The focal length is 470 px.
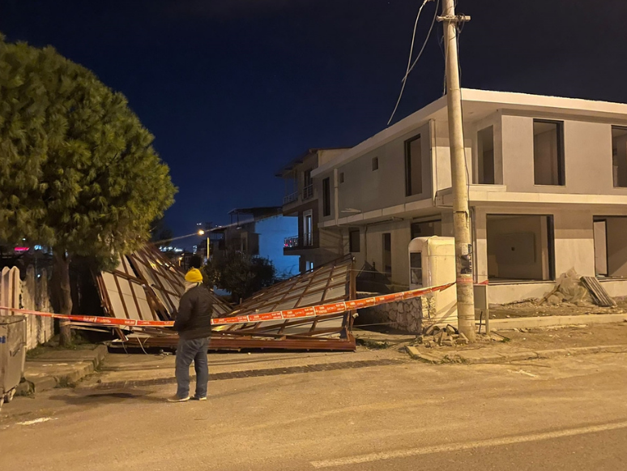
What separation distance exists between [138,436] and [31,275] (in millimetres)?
5142

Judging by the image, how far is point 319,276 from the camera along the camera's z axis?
16203 mm

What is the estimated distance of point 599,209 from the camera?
14.7 metres

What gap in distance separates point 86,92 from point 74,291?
5.00 m

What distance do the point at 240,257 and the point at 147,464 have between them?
19.9 meters

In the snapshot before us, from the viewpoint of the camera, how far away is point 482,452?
419 centimetres

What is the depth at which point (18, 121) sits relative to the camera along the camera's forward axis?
6758 millimetres

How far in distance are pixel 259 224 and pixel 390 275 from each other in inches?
920

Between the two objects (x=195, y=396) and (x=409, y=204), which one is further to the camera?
(x=409, y=204)

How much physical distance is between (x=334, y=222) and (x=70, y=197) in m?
15.0

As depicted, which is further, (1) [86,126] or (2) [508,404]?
(1) [86,126]

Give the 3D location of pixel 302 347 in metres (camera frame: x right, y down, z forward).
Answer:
(-0.21, 2.14, 9.02)

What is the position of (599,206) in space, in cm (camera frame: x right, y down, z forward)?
(863, -88, 1421)

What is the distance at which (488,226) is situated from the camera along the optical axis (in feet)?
63.5

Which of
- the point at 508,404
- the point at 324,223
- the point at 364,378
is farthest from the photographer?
the point at 324,223

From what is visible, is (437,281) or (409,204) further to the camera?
(409,204)

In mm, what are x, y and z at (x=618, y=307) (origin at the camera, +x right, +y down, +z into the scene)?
(8490, 2007, 13125)

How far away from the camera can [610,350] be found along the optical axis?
344 inches

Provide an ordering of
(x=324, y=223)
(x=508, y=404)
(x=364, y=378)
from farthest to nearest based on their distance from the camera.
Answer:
(x=324, y=223), (x=364, y=378), (x=508, y=404)

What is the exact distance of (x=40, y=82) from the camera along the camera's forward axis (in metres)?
7.12

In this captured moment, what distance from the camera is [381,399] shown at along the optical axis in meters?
5.89

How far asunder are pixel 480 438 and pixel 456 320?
18.5 ft

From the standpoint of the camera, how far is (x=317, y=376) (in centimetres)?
711
